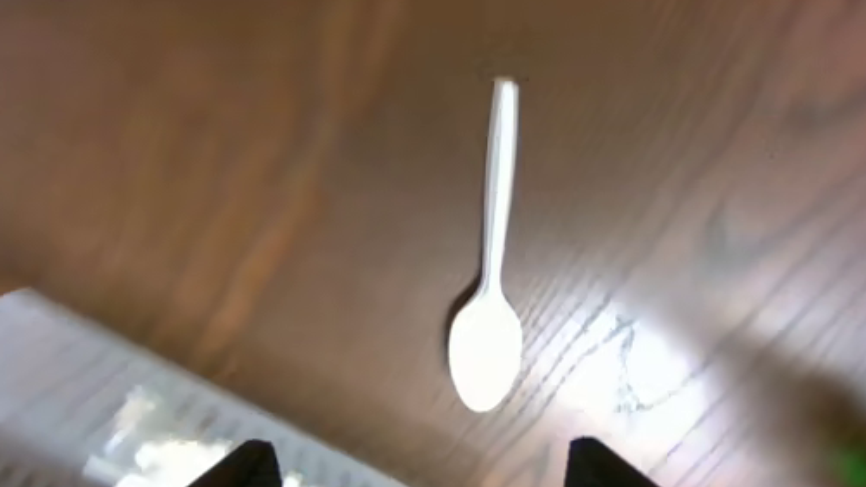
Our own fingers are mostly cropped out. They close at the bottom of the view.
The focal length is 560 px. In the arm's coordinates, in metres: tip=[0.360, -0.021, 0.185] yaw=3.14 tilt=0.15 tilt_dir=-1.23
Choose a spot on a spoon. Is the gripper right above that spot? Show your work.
Spoon: at (484, 332)
Going straight down, the gripper lands at: (435, 236)
Offset right in the image ≈ 0.027 m
Offset up in the image ≈ -0.052 m
Image right, in the arm's axes = (cos(yaw), sin(yaw)) = (cos(3.14), sin(3.14)) = (-1.000, 0.002)
Image up, in the arm's axes = (-sin(yaw), cos(yaw)) = (-0.002, -1.000)
Move = offset right * image right + offset up * image up = 0.027 * (-1.000, 0.002) + (-0.052) * (-0.002, -1.000) = (-0.027, 0.052) m
Target = tip + move = (0.360, -0.021) + (-0.027, 0.052) = (0.333, 0.031) m
Length of the move = sqrt((-0.027)^2 + 0.052^2) = 0.059 m
Lined up (within 0.02 m)? 0.059 >= 0.02, so no
